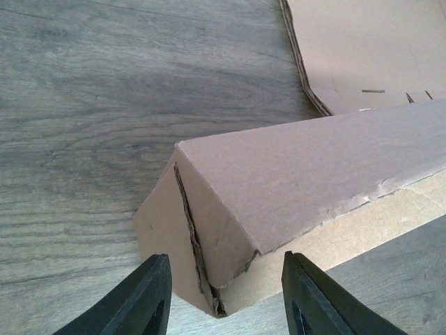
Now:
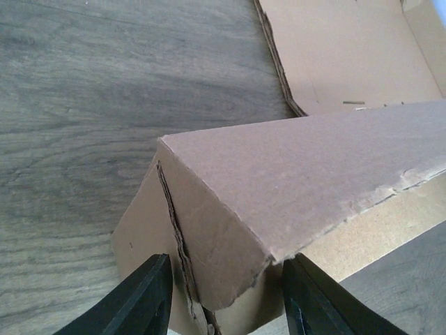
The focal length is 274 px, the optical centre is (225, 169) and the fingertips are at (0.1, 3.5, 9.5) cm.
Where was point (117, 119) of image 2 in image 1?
[140, 106]
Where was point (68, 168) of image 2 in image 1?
[97, 151]
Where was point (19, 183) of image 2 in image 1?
[55, 163]
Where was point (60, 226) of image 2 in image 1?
[91, 203]
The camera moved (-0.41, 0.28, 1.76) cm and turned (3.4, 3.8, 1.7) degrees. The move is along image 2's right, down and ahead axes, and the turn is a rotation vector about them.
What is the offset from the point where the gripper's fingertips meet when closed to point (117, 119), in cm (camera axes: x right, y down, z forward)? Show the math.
In image 1: (140, 106)
Lens distortion: small
Corrected for the turn = (140, 106) rotated by (-3.4, -3.8, -1.7) degrees = (119, 124)
Parallax in y = 124 - 119 = 5 px, too small to triangulate
Depth by eye ~ 27.8 cm
Right of the camera = (x - centre x) * depth / focal length = (117 - 225) * 27.8 / 274 = -11.0 cm
Down from the camera = (y - centre y) * depth / focal length = (119 - 169) * 27.8 / 274 = -5.1 cm
From the fingertips = (right, down, depth) - fingertips = (-11.0, -5.1, 27.8) - (0.1, 3.5, 9.5) = (-11.1, -8.6, 18.3) cm
Is that point where the fingertips would close? no
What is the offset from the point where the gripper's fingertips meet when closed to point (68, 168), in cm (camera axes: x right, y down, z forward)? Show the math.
In image 1: (97, 151)
Lens distortion: small
Corrected for the turn = (97, 151) rotated by (-3.4, -3.8, -1.7) degrees = (74, 171)
Parallax in x = 74 - 68 = 6 px, too small to triangulate
Depth by eye ~ 24.3 cm
Right of the camera ~ -14.1 cm
Down from the camera ~ -0.1 cm
From the fingertips = (right, down, depth) - fingertips = (-14.1, -0.1, 24.3) - (0.1, 3.5, 9.5) = (-14.2, -3.6, 14.8) cm
Is that point where the fingertips would close? no
